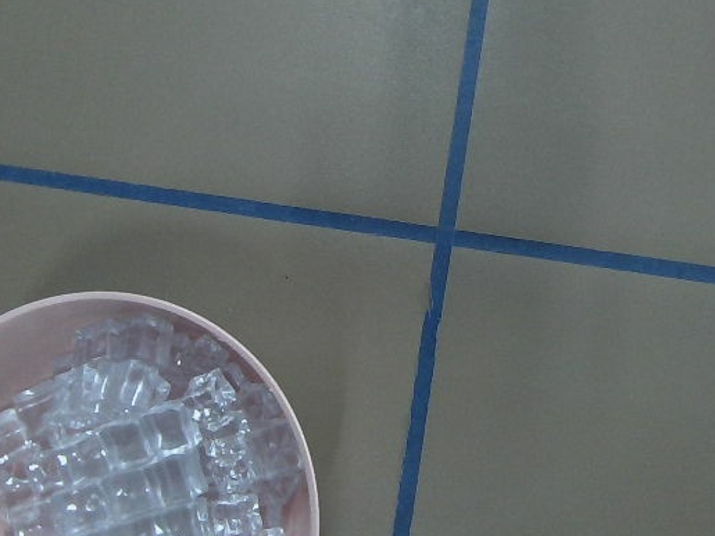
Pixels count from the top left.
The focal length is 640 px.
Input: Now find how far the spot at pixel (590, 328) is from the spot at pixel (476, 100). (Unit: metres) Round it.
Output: ~0.15 m
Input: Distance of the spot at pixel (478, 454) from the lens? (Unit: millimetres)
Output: Close to 373 mm.
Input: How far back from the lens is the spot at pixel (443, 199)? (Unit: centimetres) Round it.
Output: Around 38 cm.
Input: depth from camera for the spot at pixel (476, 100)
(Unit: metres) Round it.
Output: Approximately 0.39 m.
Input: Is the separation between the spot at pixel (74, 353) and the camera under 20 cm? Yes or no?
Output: No
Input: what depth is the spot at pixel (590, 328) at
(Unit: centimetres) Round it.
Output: The spot at pixel (590, 328) sits about 37 cm away.
